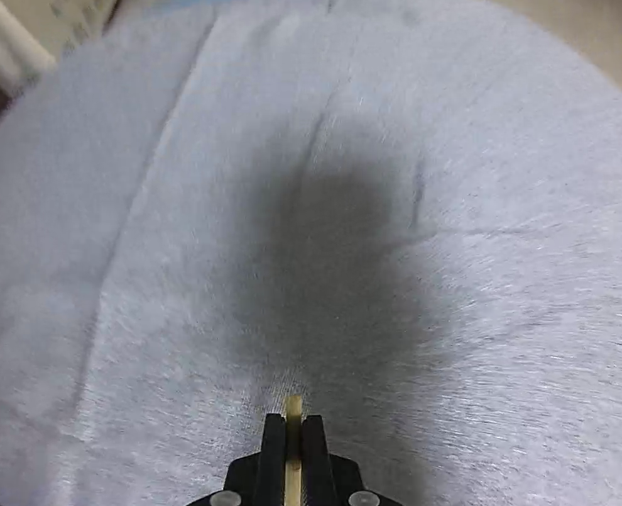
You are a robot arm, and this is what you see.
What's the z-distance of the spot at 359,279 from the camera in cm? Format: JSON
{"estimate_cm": 20.2}
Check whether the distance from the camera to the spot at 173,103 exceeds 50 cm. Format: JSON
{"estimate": false}
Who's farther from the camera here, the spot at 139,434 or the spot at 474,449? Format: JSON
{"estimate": "spot at 139,434"}
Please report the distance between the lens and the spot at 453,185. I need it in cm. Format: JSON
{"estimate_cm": 21.4}
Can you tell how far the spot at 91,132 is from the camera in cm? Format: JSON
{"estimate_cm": 29.3}
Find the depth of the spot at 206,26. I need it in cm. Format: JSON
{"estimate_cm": 31.9}
